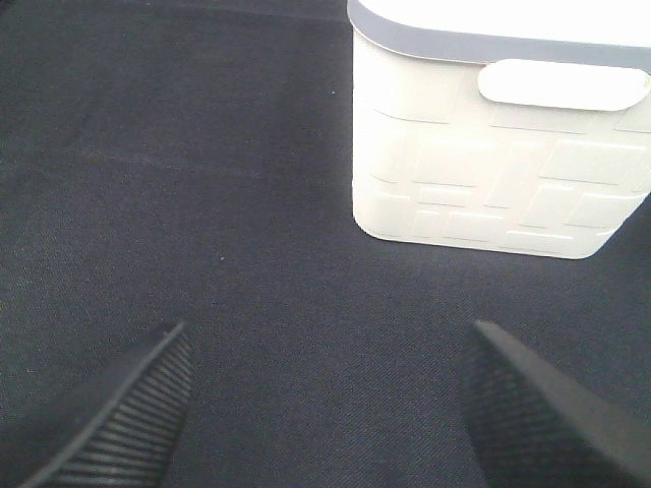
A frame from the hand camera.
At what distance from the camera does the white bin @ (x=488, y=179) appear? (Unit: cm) About 35.4 cm
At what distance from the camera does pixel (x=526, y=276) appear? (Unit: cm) About 41.3 cm
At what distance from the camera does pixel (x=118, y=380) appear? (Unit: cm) About 8.8 cm
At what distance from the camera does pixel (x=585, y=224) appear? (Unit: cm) About 38.2 cm
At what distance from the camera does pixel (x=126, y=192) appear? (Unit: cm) About 46.2 cm
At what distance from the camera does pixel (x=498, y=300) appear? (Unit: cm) About 39.9 cm
